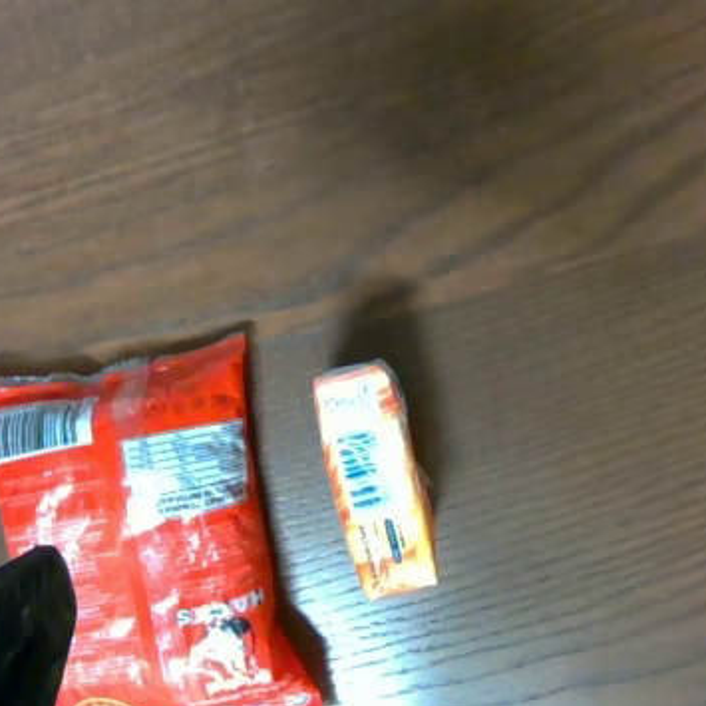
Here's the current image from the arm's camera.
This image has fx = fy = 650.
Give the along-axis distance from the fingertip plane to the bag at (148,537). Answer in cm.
11.3 cm
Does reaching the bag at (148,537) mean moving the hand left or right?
Left
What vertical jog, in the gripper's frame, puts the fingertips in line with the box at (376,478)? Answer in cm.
5.1 cm down
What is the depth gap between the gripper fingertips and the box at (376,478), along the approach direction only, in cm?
10.1 cm
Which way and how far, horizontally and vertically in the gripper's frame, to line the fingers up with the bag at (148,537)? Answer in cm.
8.5 cm left; 8.6 cm down
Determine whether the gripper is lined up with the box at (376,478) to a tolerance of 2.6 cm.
Nope
